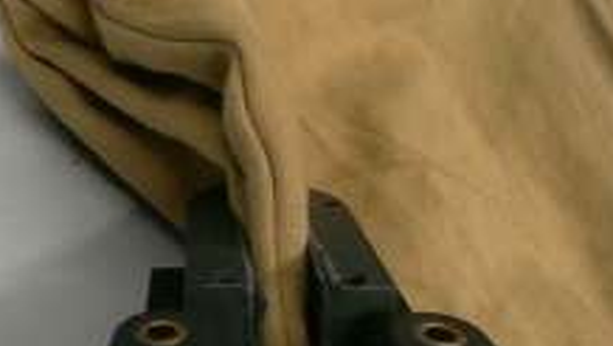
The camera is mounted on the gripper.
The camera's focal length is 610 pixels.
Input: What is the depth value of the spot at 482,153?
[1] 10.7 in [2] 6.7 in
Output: 2
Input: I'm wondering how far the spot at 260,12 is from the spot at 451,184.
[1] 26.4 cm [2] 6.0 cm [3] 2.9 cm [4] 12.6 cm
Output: 2
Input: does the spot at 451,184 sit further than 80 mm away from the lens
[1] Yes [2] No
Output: 1
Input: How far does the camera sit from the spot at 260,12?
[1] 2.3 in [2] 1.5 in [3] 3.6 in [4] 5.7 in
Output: 4
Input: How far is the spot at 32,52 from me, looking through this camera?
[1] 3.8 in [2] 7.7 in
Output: 1
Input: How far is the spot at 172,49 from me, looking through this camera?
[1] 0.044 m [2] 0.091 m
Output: 2
